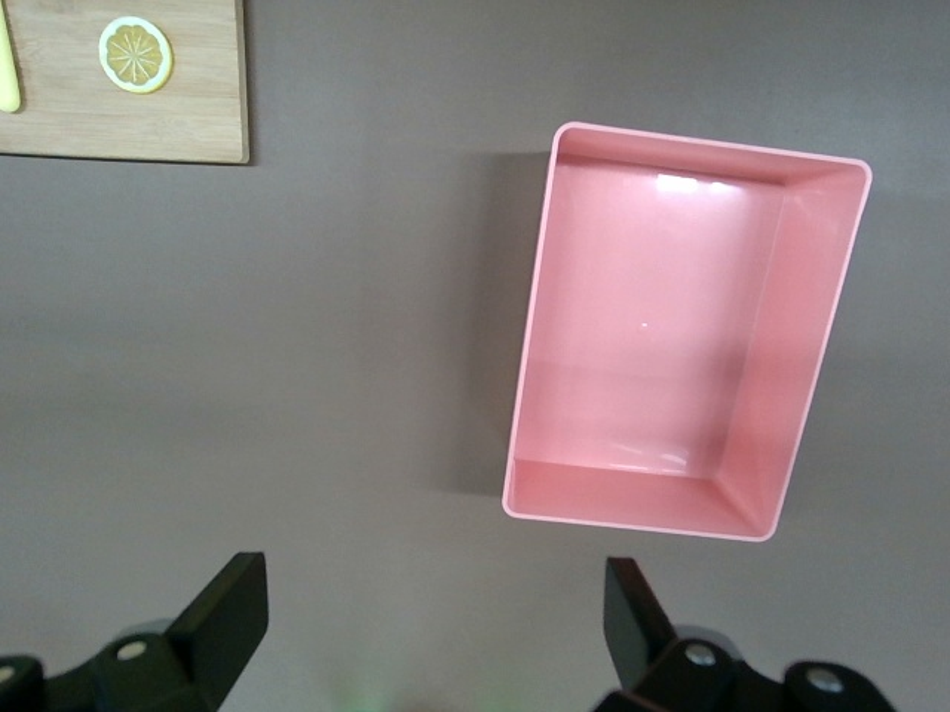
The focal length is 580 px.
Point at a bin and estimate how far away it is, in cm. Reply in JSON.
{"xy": [815, 340], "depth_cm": 46.8}
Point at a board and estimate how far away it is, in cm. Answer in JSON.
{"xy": [177, 125], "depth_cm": 49.7}
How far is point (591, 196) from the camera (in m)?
0.519
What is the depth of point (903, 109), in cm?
50.1
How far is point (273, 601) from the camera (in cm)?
62.5
